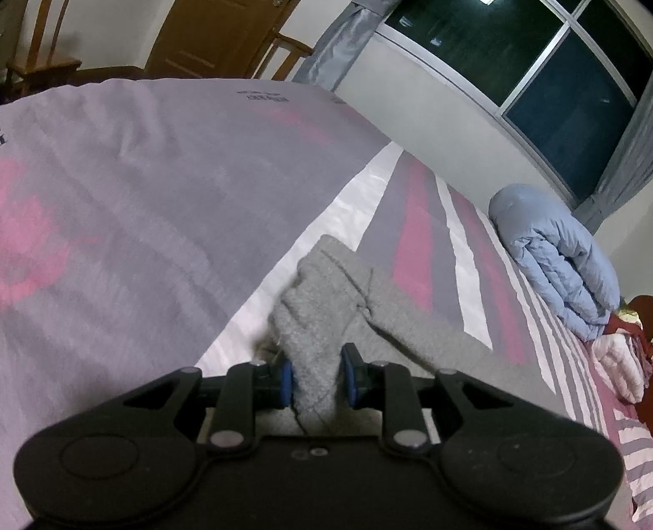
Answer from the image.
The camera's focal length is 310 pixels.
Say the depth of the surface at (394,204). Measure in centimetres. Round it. 48 cm
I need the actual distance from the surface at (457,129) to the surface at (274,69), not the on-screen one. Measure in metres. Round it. 1.01 m
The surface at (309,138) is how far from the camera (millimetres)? 479 mm
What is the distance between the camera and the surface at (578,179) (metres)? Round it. 1.37 m
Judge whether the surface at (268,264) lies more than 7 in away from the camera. yes
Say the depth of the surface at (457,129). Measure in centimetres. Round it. 142 cm
